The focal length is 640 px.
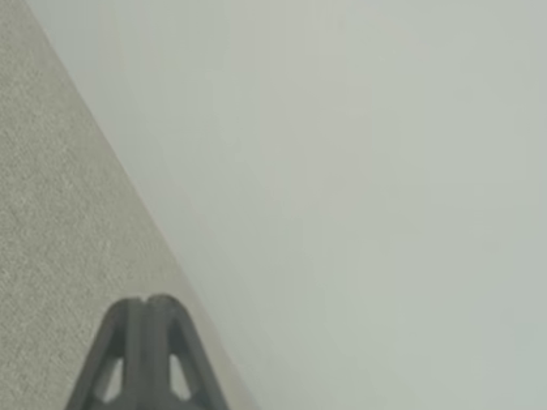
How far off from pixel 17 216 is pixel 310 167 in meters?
0.41

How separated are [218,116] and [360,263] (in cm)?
22.8

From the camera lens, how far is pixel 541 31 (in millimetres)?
597

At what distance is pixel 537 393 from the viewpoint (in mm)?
833

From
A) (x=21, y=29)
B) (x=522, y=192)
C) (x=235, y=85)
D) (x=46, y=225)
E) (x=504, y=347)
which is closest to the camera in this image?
(x=46, y=225)

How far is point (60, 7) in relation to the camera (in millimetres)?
558

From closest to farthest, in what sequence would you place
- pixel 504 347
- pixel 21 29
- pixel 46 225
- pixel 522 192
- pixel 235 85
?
pixel 46 225, pixel 21 29, pixel 235 85, pixel 522 192, pixel 504 347

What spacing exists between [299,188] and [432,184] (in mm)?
130

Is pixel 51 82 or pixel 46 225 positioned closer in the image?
pixel 46 225

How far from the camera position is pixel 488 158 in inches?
25.82

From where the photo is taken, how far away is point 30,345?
0.818ft

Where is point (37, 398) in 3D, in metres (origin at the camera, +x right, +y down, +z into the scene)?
(-0.094, 0.077, 0.241)

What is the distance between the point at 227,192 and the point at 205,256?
84 mm

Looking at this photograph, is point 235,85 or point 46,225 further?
point 235,85

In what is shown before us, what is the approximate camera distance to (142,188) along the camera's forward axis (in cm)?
65.1

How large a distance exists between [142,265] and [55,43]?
0.28m

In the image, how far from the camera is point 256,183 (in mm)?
657

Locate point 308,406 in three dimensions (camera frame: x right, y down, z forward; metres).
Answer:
(0.045, 0.264, 0.835)

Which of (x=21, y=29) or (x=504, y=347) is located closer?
(x=21, y=29)

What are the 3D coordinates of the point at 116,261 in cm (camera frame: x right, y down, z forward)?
(-9.0, 3.2, 35.9)

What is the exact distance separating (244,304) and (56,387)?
19.17 inches

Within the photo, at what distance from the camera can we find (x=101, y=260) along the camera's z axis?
0.34m

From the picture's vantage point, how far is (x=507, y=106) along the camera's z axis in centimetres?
63.0
